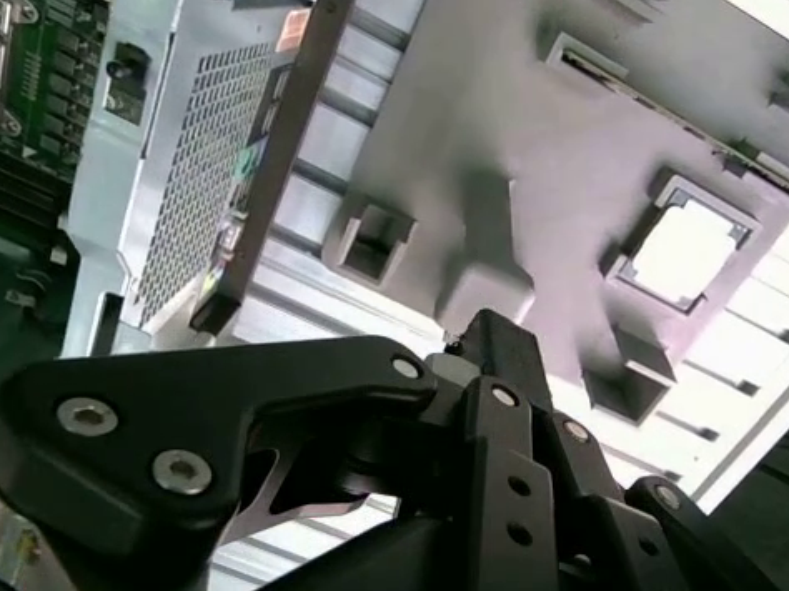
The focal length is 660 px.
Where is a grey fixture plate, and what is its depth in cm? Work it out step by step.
Pixel: (476, 104)
Opposite edges: (397, 73), (768, 247)
Span in the image = √((768 − 397)² + (247 − 73)²) = 410 px
True span ≈ 21.6 cm
Depth = focal length × true span ÷ span in the image = 660 × 21.6 ÷ 410 = 34.8 cm
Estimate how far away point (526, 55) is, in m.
0.314
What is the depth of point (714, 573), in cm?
10.6
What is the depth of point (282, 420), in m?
0.096
